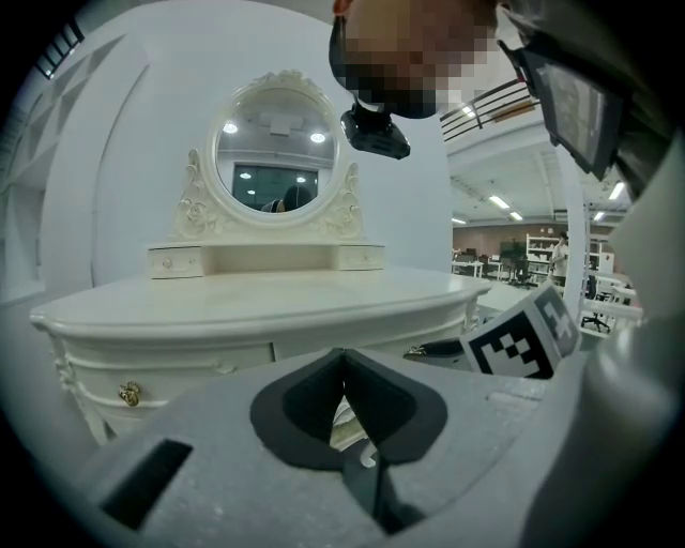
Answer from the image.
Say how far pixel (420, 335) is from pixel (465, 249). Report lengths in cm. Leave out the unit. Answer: 682.0
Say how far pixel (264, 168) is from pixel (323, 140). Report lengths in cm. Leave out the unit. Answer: 26.2
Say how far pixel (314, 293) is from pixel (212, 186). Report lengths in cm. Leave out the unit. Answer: 49.8
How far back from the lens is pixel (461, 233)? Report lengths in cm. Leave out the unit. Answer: 533.0
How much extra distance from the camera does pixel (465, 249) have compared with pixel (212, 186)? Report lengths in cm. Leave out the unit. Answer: 489.7
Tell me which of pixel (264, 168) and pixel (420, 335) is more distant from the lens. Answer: pixel (264, 168)
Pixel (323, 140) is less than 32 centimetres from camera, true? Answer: No
